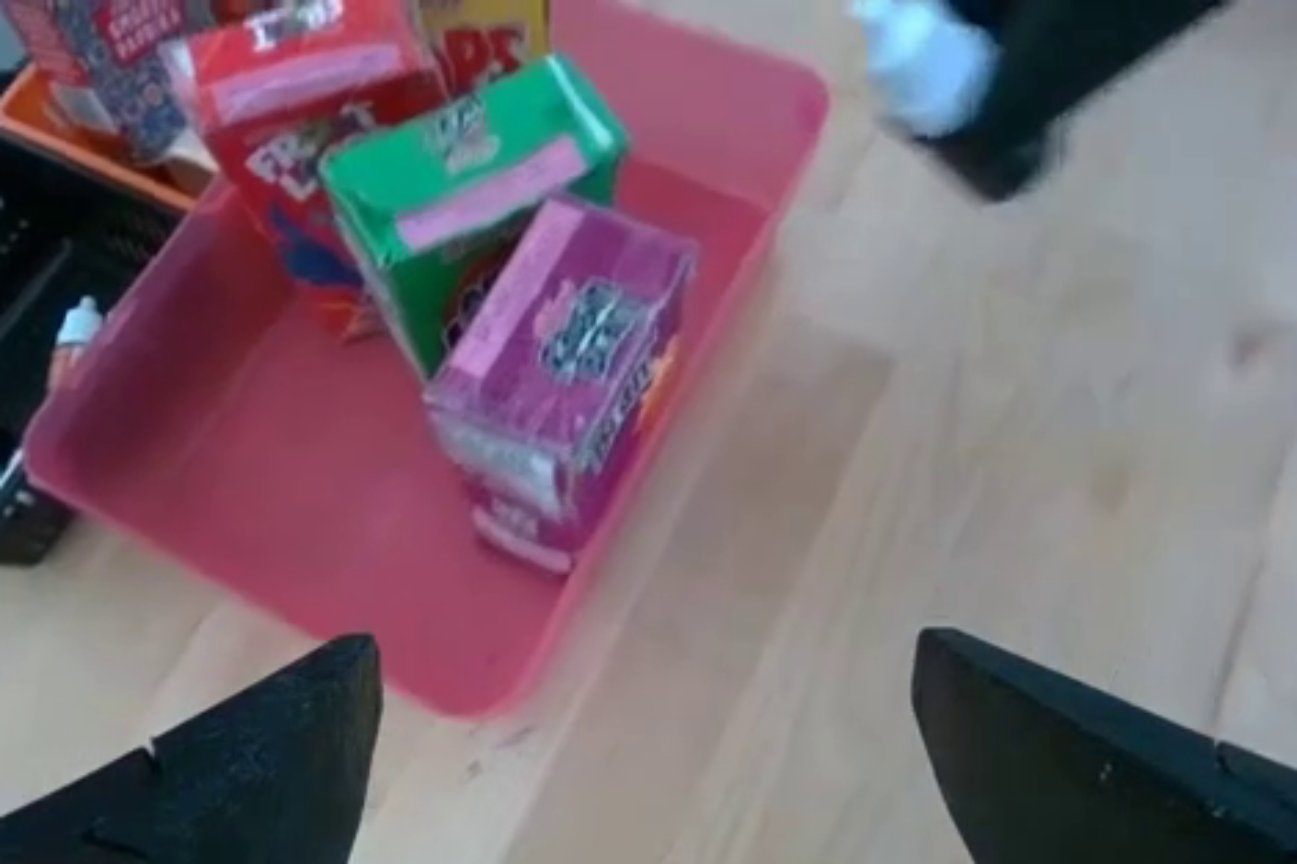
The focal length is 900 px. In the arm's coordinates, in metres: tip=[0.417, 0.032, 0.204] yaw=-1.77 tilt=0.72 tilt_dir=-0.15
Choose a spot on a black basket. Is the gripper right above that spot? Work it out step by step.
Black basket: at (15, 236)
Going straight down, the gripper lands at: (615, 783)
Gap right in the picture ~ -0.247 m
Gap up in the picture ~ 0.218 m
Picture right, in the arm's axes = (cos(yaw), sin(yaw)) = (cos(-1.77), sin(-1.77)) = (-0.198, -0.980)
Picture up, in the arm's axes = (-sin(yaw), cos(yaw)) = (0.980, -0.198)
Move = gap right * picture right + gap up * picture up = -0.247 * (-0.198, -0.980) + 0.218 * (0.980, -0.198) = (0.263, 0.199) m
New position = tip + move = (0.417, 0.032) + (0.263, 0.199) = (0.680, 0.231) m
Distance to move = sqrt(0.263**2 + 0.199**2) = 0.330 m
Lined up (within 0.02 m)? 0.330 >= 0.02, so no
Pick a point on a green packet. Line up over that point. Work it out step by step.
Green packet: at (437, 183)
Going straight down, the gripper lands at: (615, 783)
Gap right in the picture ~ -0.047 m
Gap up in the picture ~ 0.146 m
Picture right, in the arm's axes = (cos(yaw), sin(yaw)) = (cos(-1.77), sin(-1.77)) = (-0.198, -0.980)
Picture up, in the arm's axes = (-sin(yaw), cos(yaw)) = (0.980, -0.198)
Move = gap right * picture right + gap up * picture up = -0.047 * (-0.198, -0.980) + 0.146 * (0.980, -0.198) = (0.152, 0.017) m
New position = tip + move = (0.417, 0.032) + (0.152, 0.017) = (0.569, 0.049) m
Distance to move = sqrt(0.152**2 + 0.017**2) = 0.153 m
Lined up before the move (within 0.02 m)? 0.153 >= 0.02, so no
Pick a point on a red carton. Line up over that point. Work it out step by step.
Red carton: at (304, 78)
Going straight down, the gripper lands at: (615, 783)
Gap right in the picture ~ -0.086 m
Gap up in the picture ~ 0.182 m
Picture right, in the arm's axes = (cos(yaw), sin(yaw)) = (cos(-1.77), sin(-1.77)) = (-0.198, -0.980)
Picture up, in the arm's axes = (-sin(yaw), cos(yaw)) = (0.980, -0.198)
Move = gap right * picture right + gap up * picture up = -0.086 * (-0.198, -0.980) + 0.182 * (0.980, -0.198) = (0.195, 0.048) m
New position = tip + move = (0.417, 0.032) + (0.195, 0.048) = (0.612, 0.080) m
Distance to move = sqrt(0.195**2 + 0.048**2) = 0.201 m
Lined up before the move (within 0.02 m)? 0.201 >= 0.02, so no
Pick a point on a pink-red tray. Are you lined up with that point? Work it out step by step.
Pink-red tray: at (230, 437)
Going straight down, the gripper lands at: (615, 783)
Gap right in the picture ~ -0.151 m
Gap up in the picture ~ 0.133 m
Picture right, in the arm's axes = (cos(yaw), sin(yaw)) = (cos(-1.77), sin(-1.77)) = (-0.198, -0.980)
Picture up, in the arm's axes = (-sin(yaw), cos(yaw)) = (0.980, -0.198)
Move = gap right * picture right + gap up * picture up = -0.151 * (-0.198, -0.980) + 0.133 * (0.980, -0.198) = (0.160, 0.122) m
New position = tip + move = (0.417, 0.032) + (0.160, 0.122) = (0.577, 0.154) m
Distance to move = sqrt(0.160**2 + 0.122**2) = 0.201 m
Lined up (within 0.02 m)? 0.201 >= 0.02, so no
